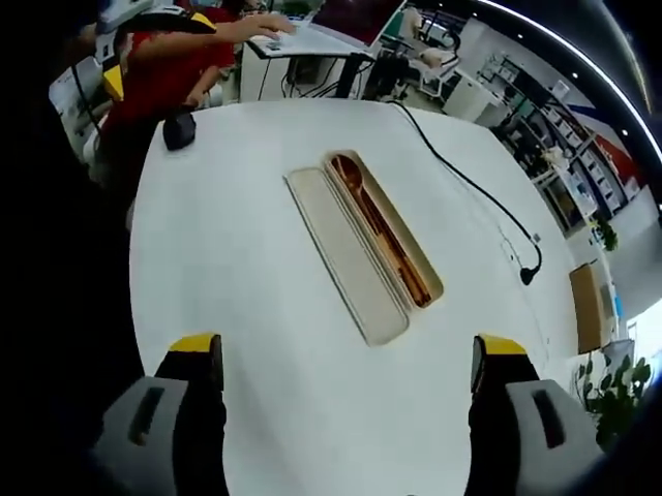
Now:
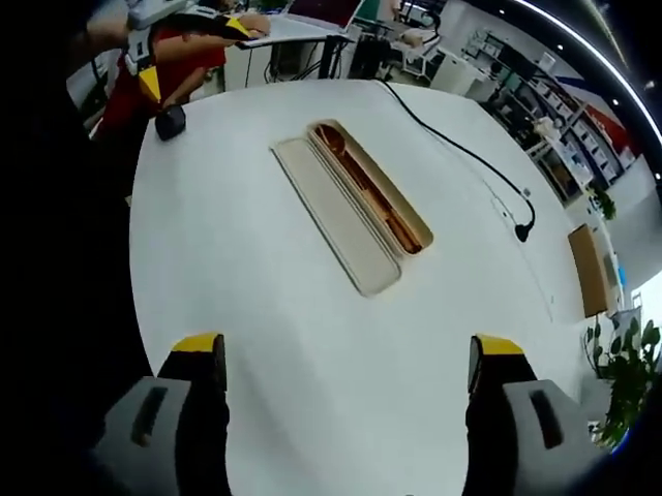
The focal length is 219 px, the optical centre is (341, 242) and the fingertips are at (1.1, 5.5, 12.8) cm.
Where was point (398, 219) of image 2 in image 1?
[410, 268]
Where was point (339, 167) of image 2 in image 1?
[354, 207]
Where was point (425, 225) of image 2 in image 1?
[436, 275]
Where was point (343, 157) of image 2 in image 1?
[360, 195]
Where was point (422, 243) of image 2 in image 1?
[431, 293]
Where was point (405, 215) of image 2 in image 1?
[418, 263]
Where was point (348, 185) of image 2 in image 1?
[362, 227]
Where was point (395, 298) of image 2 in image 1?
[401, 348]
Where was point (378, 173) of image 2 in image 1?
[394, 216]
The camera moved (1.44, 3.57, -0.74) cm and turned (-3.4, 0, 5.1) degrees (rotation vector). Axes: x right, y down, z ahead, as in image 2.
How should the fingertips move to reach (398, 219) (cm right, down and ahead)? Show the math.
In image 1: (410, 268)
Lens distortion: small
Without the rotation = (410, 268) rotated by (3.4, 0, -5.1) degrees = (411, 249)
Disparity in y = 249 - 219 = 30 px
Pixels from centre = 249 - 242 = 7 px
Depth = (focal length * move down - pixels from centre * move ahead) / disparity = (219 * 3.57 - 7 * (-0.74)) / 30 = (781.83 - (-5.18)) / 30 = 787.01 / 30 = 26.2 cm
Right of the camera: about 7.0 cm
Down from the camera: about -2.8 cm
From the fingertips = (right, down, depth) - fingertips = (7.0, -2.8, 26.2) - (1.1, 5.5, 12.8) = (5.9, -8.3, 13.4) cm
Between the fingers? no
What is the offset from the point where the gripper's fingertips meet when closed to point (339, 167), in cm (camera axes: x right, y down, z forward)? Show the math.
In image 1: (354, 207)
Lens distortion: too large to triangulate
Depth by eye: about 26.7 cm
Right of the camera: about -0.2 cm
Down from the camera: about -9.5 cm
From the fingertips = (right, down, depth) - fingertips = (-0.2, -9.5, 26.7) - (1.1, 5.5, 12.8) = (-1.3, -15.0, 13.9) cm
Between the fingers? no
